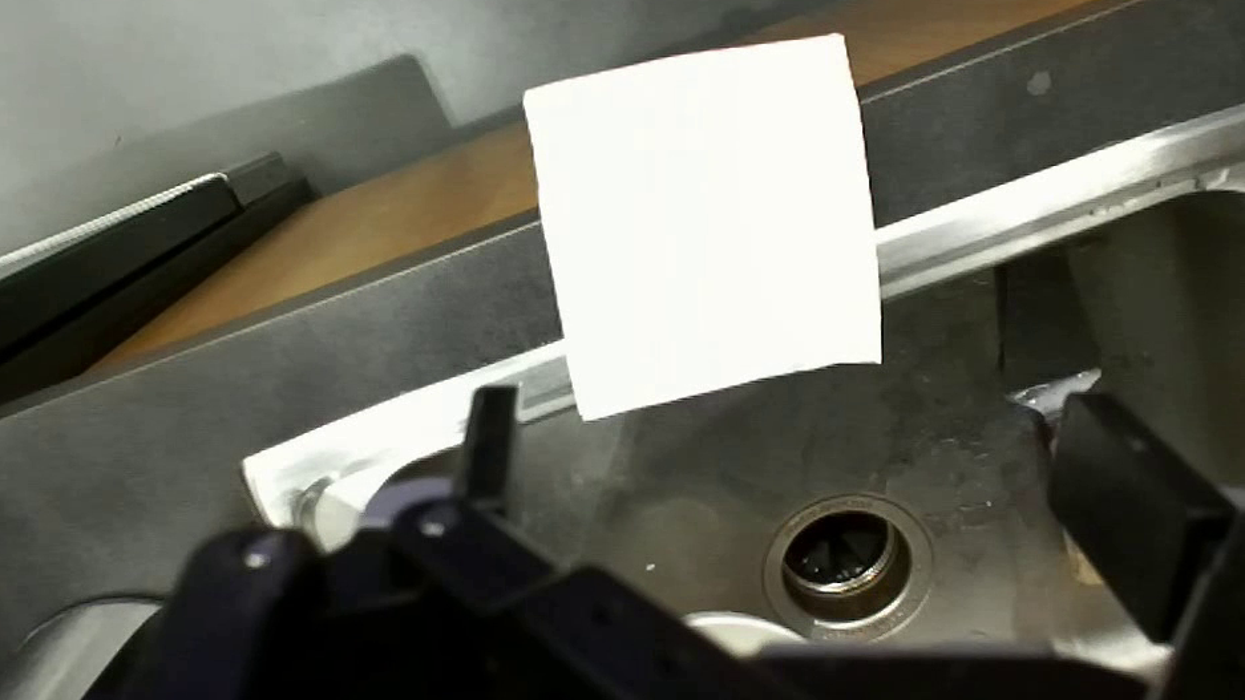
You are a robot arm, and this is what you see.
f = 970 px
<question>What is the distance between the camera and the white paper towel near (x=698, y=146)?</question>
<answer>I'd say 16.7 inches.</answer>
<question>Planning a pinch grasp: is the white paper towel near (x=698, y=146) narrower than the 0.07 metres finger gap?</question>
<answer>No.</answer>
